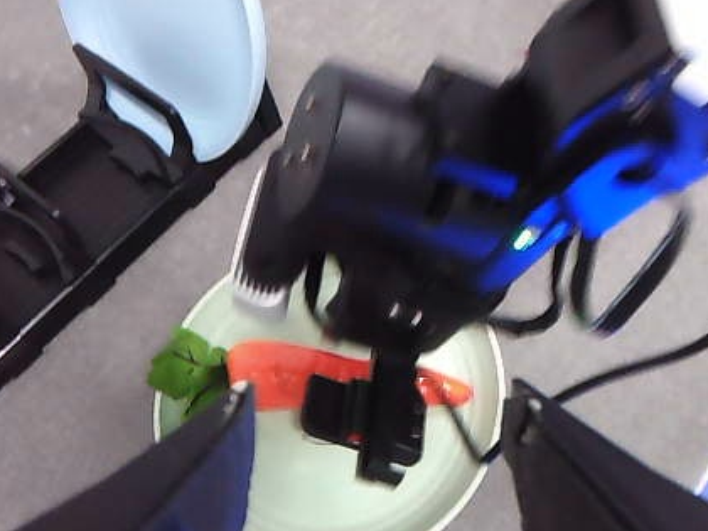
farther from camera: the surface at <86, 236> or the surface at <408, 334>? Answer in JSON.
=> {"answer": "surface at <86, 236>"}
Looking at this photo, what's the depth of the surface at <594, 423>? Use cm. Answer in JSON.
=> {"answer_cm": 42.8}
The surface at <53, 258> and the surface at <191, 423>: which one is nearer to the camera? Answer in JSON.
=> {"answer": "surface at <191, 423>"}
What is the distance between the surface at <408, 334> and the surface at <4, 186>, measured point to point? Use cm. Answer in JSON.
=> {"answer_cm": 34.6}
